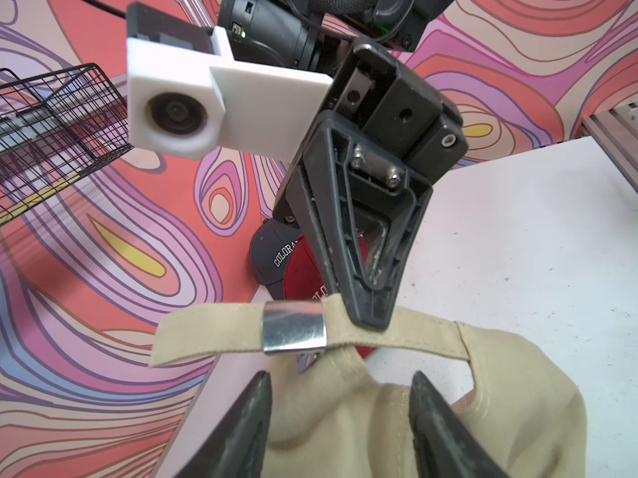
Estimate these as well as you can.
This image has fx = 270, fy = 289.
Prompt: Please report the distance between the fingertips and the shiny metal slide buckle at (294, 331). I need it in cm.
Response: 2.5

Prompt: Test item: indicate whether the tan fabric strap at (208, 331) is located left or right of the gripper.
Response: left

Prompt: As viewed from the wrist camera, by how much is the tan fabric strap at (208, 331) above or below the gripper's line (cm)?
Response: up by 2.1

